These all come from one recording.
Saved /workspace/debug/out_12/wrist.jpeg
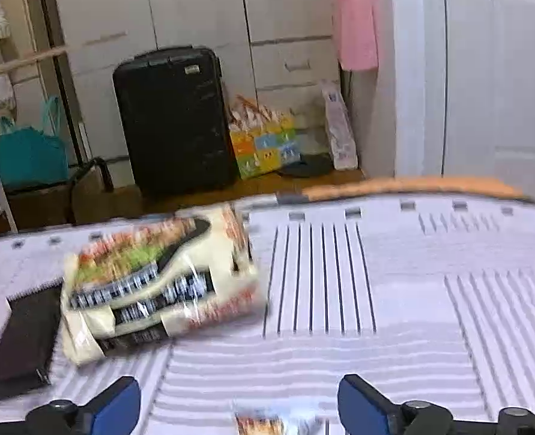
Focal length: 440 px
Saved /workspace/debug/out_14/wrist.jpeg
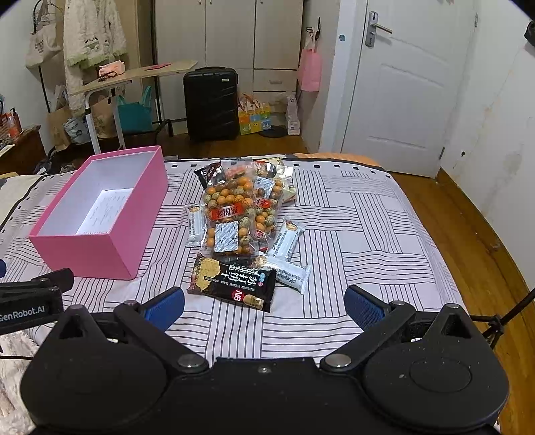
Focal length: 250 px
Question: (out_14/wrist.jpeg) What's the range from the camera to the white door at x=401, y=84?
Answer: 42.9 inches.

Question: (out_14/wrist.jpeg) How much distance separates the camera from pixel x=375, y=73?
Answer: 42.1 inches.

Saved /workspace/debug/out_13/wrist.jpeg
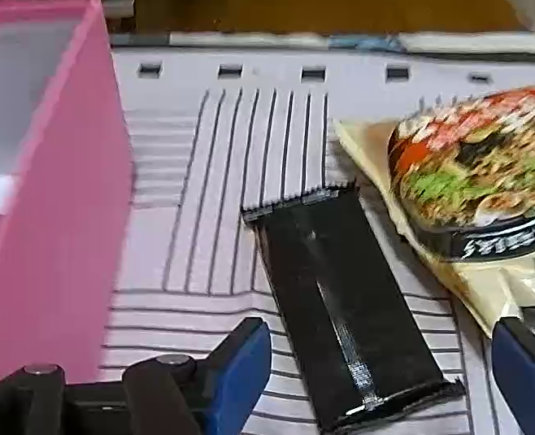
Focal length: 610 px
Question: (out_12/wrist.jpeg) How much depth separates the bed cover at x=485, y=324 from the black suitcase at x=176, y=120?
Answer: 48.2 inches.

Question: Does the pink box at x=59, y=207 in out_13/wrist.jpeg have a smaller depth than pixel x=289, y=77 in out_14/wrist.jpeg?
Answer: Yes.

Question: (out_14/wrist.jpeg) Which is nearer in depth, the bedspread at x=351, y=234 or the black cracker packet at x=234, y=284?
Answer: The black cracker packet.

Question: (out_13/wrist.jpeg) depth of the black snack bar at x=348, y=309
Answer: 9.7 inches.

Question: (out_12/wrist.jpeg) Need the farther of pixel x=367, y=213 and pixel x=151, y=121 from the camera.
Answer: Pixel x=151, y=121.

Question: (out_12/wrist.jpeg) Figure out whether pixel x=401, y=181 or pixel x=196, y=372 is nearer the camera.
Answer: Pixel x=196, y=372.

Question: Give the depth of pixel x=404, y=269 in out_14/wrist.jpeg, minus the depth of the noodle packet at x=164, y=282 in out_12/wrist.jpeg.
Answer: 4.3 inches.

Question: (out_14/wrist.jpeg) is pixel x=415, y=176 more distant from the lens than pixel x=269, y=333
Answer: Yes.

